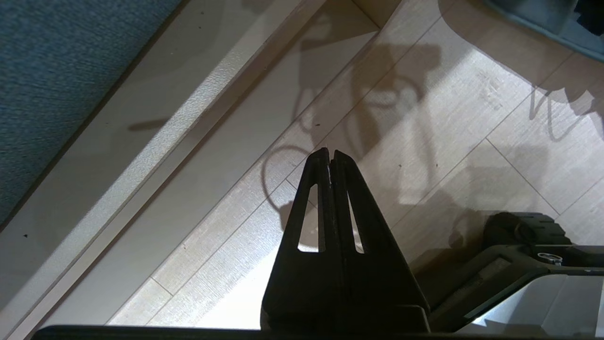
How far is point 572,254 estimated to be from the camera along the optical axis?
0.353 metres

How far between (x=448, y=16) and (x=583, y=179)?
14.47 inches

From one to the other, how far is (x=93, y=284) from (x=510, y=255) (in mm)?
604

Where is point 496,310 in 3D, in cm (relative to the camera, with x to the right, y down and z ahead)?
(19.5, 13.9, 30.4)

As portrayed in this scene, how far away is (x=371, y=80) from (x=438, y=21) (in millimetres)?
139

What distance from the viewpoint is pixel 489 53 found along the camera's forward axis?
1.637ft

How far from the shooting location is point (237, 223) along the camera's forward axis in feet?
1.807

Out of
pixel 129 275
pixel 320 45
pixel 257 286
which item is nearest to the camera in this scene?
pixel 320 45

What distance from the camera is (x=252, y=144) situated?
1.488 feet

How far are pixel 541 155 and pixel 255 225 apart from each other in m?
0.511

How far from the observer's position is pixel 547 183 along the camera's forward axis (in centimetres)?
53.1

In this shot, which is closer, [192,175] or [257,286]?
[192,175]

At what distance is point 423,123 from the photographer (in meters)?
0.519

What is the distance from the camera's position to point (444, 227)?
1.793ft

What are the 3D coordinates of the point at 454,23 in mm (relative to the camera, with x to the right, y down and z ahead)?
(246, -240, 492)

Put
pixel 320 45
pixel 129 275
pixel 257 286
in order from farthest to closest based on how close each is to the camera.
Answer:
pixel 257 286 > pixel 129 275 > pixel 320 45

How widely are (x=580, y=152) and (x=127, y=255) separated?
77.4 cm

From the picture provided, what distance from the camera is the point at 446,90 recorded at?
0.509 m

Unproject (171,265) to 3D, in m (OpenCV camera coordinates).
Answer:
(-0.241, 0.173, 0.564)

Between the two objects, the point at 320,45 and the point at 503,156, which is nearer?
the point at 320,45

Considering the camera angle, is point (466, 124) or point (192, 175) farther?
point (466, 124)

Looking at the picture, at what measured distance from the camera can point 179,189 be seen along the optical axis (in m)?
0.466

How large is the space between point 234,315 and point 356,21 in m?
0.543
